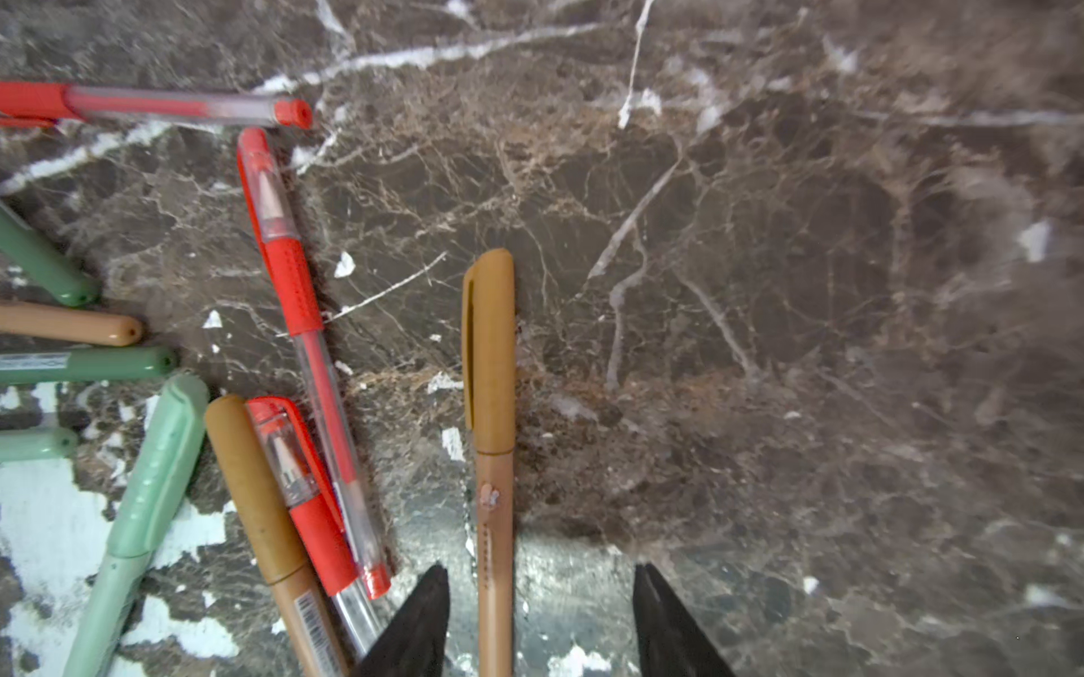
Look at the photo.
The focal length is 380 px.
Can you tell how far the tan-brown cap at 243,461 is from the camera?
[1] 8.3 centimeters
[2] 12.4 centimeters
2
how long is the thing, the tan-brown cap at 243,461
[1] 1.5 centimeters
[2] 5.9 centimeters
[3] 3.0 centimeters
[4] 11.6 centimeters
2
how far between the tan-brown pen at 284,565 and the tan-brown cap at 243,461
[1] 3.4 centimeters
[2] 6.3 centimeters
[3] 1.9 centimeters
1
